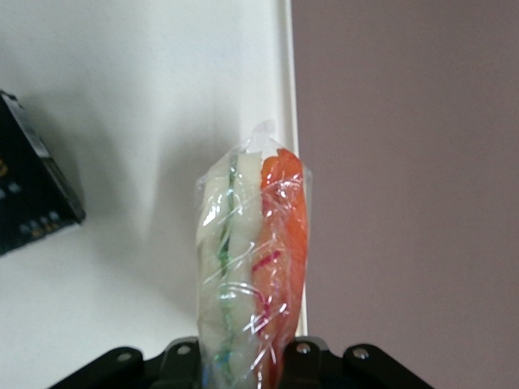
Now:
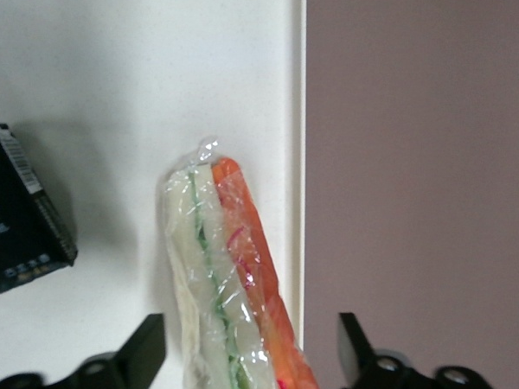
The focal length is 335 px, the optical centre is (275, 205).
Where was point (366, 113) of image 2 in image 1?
[356, 78]
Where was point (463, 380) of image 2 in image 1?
on the gripper
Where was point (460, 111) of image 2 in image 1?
[453, 74]
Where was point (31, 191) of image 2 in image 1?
[39, 155]
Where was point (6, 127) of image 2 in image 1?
[14, 98]
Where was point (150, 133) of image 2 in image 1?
[147, 103]
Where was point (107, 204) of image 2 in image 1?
[111, 171]
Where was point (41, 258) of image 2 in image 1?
[52, 215]
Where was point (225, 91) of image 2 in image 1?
[216, 60]
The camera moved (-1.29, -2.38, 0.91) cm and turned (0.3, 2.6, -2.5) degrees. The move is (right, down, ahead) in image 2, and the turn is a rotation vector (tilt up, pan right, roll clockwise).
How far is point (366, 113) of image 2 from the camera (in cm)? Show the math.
In image 1: (356, 78)
Lens distortion: small
With the camera's turn undone = (356, 78) rotated by (-0.3, -2.6, 2.5) degrees = (345, 85)
Parallax in y = 85 - 113 = -28 px
Pixels from centre = 85 - 205 = -120 px
Depth = (focal length × move down - pixels from centre × move ahead) / parallax = (335 × (-2.38) - (-120) × 0.91) / (-28) = (-797.3 - (-109.2)) / (-28) = -688.1 / (-28) = 24.6 cm
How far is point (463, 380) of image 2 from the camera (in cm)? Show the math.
In image 1: it moves with the camera, so can't triangulate
Depth by eye ≈ 9.0 cm
